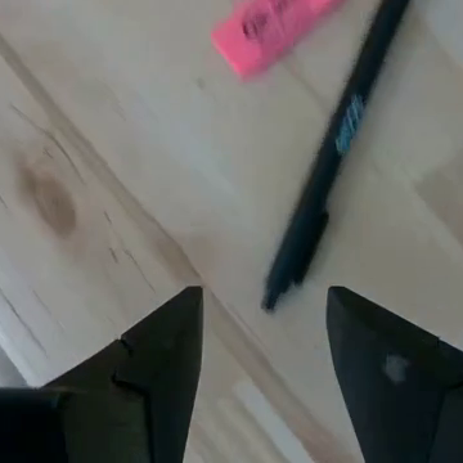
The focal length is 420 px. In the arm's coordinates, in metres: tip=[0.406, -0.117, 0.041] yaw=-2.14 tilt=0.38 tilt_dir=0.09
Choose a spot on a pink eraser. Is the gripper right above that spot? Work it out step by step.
Pink eraser: at (270, 27)
Spot straight below the gripper: (293, 279)
Offset right in the image ≈ -0.008 m
Offset up in the image ≈ 0.094 m
Image right, in the arm's axes = (cos(yaw), sin(yaw)) = (cos(-2.14), sin(-2.14)) = (-0.539, -0.842)
Image up, in the arm's axes = (-sin(yaw), cos(yaw)) = (0.842, -0.539)
Move = offset right · image right + offset up · image up = -0.008 · (-0.539, -0.842) + 0.094 · (0.842, -0.539) = (0.083, -0.044) m
Target = tip + move = (0.406, -0.117) + (0.083, -0.044) = (0.489, -0.161) m
Distance to move = √(0.083² + (-0.044)²) = 0.094 m
Lined up (within 0.02 m)? 0.094 ≥ 0.02, so no
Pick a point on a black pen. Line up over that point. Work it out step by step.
Black pen: at (333, 148)
Spot straight below the gripper: (293, 279)
Offset right in the image ≈ 0.015 m
Offset up in the image ≈ 0.047 m
Image right, in the arm's axes = (cos(yaw), sin(yaw)) = (cos(-2.14), sin(-2.14)) = (-0.539, -0.842)
Image up, in the arm's axes = (-sin(yaw), cos(yaw)) = (0.842, -0.539)
Move = offset right · image right + offset up · image up = 0.015 · (-0.539, -0.842) + 0.047 · (0.842, -0.539) = (0.031, -0.038) m
Target = tip + move = (0.406, -0.117) + (0.031, -0.038) = (0.437, -0.155) m
Distance to move = √(0.031² + (-0.038)²) = 0.049 m
Already lined up (within 0.02 m)? 0.049 ≥ 0.02, so no
